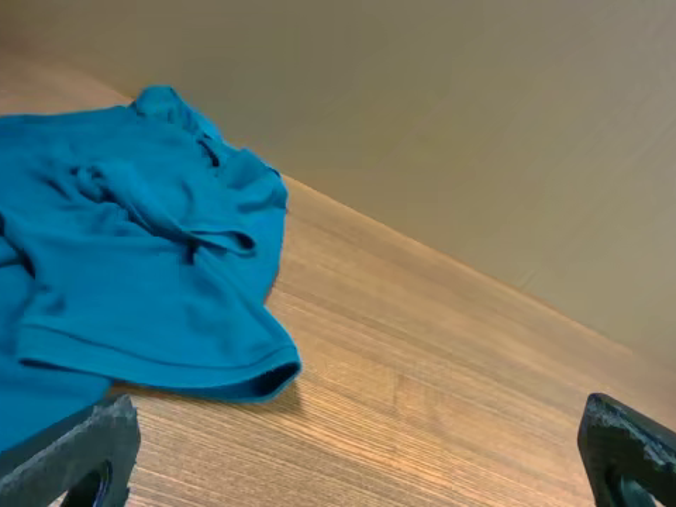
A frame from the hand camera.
- Could you estimate how far pixel (209, 431) is from the camera in inches? Format: JSON
- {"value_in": 10.7}
- Is pixel (365, 354) less than 30in out from the lens? Format: JSON
- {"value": true}
- Pixel (258, 300) is how far from the camera in inches? Format: JSON
- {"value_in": 13.9}
- Would you say pixel (309, 176) is behind pixel (141, 264), depth-wise, from the camera's view? Format: JSON
- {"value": true}
